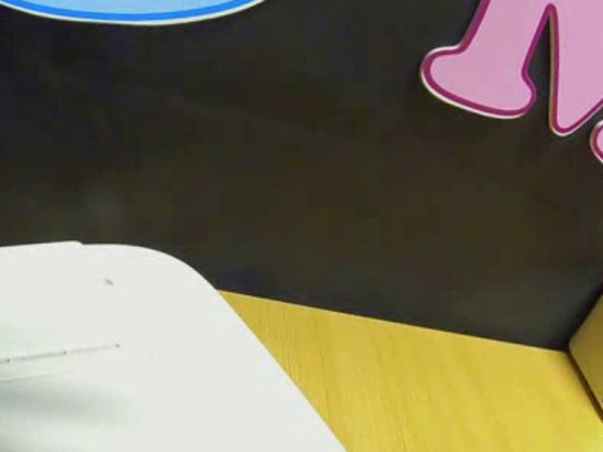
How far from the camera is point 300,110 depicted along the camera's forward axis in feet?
1.34

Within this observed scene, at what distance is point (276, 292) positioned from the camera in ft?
1.88

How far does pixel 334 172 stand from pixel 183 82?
16.4 centimetres

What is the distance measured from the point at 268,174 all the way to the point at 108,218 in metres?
0.17

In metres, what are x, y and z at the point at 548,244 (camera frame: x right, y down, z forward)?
(0.307, 0.012, 0.544)

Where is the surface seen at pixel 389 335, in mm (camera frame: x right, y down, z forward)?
(122, 158, 633)

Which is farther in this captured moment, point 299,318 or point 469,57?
point 299,318

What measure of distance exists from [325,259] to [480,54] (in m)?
0.29

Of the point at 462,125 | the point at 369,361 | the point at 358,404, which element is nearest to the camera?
the point at 462,125

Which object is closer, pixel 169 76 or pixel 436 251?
pixel 169 76

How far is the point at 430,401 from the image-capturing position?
1.761ft

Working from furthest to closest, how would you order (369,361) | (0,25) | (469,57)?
1. (369,361)
2. (469,57)
3. (0,25)

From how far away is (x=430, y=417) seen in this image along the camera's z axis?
51.1 centimetres

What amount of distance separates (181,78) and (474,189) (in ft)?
1.00

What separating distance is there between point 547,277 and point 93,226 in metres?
0.56

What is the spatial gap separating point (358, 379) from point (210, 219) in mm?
262

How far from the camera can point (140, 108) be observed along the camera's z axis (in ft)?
1.27

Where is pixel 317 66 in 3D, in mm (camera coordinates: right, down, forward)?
(21, -146, 381)

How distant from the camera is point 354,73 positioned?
0.39 metres

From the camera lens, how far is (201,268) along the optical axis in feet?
1.75

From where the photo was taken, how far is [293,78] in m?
0.39

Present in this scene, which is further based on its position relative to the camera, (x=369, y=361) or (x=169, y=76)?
(x=369, y=361)

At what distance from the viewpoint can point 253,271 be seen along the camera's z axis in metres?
0.54
